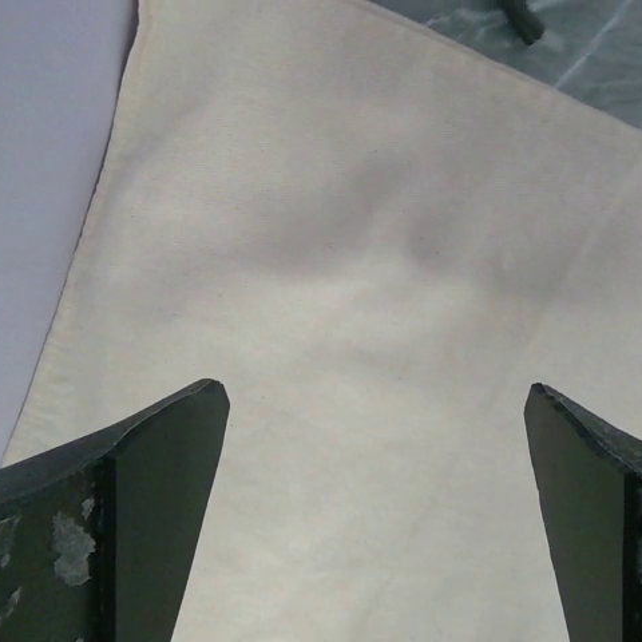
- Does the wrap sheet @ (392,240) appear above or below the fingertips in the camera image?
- Above.
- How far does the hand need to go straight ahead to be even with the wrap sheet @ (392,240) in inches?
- ~3.2 in.
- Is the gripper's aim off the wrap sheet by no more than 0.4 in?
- No.
